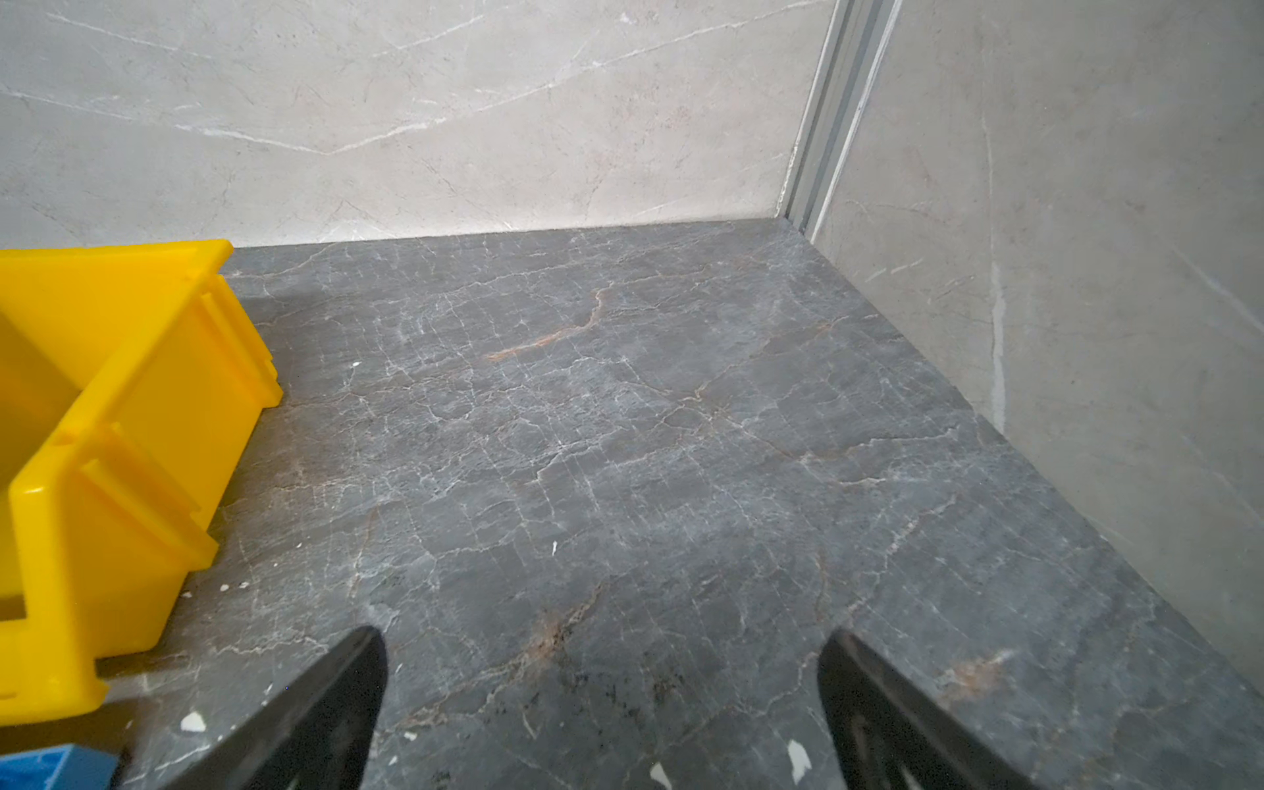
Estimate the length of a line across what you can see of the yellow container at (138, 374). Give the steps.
Real size ≈ 17.0 cm
Edges: (140, 245), (140, 650)
Apparent size = 650 - 245 = 405 px
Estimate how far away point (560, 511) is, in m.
0.214
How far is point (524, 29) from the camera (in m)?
0.345
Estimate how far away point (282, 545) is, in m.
0.197
